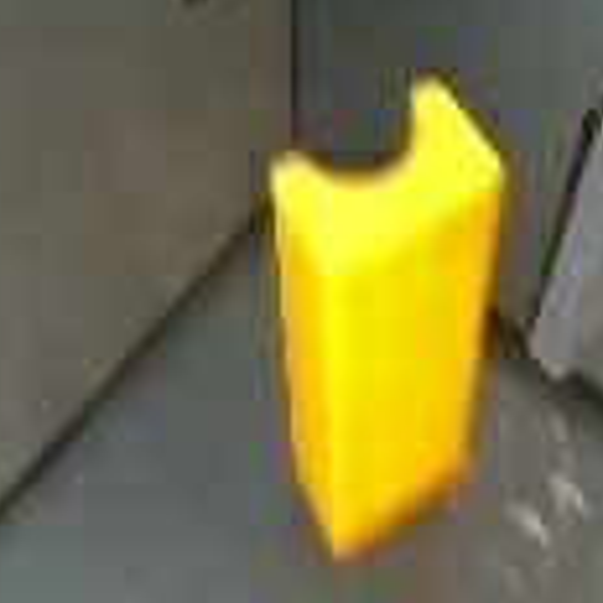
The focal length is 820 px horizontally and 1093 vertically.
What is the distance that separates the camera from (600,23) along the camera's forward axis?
10.42 inches

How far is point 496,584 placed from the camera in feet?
0.800

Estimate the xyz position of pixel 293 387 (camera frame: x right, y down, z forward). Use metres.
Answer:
(-0.002, 0.018, 0.231)

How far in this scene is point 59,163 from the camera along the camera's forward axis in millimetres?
269

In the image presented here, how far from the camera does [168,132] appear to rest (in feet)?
0.952

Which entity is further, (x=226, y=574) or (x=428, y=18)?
(x=428, y=18)

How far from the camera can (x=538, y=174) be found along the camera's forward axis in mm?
273

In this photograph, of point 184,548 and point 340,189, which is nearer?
point 340,189

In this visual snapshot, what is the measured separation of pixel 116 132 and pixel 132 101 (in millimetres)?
10

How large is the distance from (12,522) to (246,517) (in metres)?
0.075

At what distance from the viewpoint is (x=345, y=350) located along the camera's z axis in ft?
0.629

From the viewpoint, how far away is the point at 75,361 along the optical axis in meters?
0.270

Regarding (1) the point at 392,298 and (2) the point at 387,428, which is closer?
(1) the point at 392,298

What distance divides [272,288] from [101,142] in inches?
2.86

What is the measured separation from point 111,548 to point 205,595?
3.2 centimetres

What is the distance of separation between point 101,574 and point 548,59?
0.192 meters

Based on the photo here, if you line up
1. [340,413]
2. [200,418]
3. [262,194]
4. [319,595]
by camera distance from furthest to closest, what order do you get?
1. [262,194]
2. [200,418]
3. [319,595]
4. [340,413]

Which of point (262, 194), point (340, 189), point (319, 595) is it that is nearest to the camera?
point (340, 189)

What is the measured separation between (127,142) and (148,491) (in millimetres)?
89

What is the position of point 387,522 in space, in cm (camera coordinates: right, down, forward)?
(2.7, 5.1, 25.3)

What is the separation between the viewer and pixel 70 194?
0.271 m

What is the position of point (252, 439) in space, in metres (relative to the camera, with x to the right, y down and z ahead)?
(-0.016, 0.034, 0.272)

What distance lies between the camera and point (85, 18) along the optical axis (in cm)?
27.5
